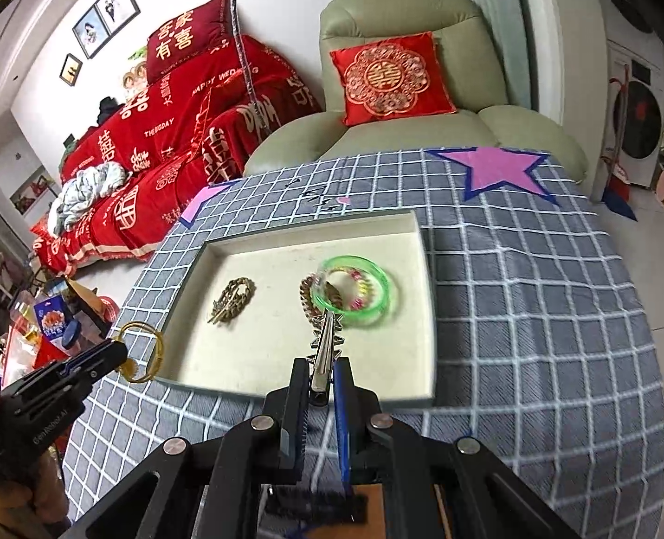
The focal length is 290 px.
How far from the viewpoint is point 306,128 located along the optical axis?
86.8 cm

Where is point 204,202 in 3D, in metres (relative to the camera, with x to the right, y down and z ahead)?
(-0.273, -0.149, 0.566)

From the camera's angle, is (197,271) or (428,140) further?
(428,140)

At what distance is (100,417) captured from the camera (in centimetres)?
26.0

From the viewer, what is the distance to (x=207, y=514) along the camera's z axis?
0.115 ft

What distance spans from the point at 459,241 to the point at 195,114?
1656mm

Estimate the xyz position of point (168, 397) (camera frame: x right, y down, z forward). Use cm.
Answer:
(-18.6, 14.2, 26.2)

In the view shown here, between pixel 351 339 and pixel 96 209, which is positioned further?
pixel 96 209

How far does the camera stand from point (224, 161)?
0.955 m

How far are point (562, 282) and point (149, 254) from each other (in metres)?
1.763

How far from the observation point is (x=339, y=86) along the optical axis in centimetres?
98.6

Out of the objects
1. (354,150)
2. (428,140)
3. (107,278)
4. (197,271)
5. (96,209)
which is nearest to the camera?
(197,271)

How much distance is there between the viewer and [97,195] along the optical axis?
1.495 m

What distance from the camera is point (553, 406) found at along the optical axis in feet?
0.532

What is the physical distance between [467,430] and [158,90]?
2084 mm

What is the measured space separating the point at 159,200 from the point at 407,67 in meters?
1.188

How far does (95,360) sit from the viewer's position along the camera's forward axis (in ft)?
0.484

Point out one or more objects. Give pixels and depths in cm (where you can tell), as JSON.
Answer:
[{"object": "beaded bracelet", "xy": [310, 295]}, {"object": "silver hair clip", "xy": [325, 346], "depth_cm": 13.0}, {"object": "green bangle", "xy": [357, 290]}]
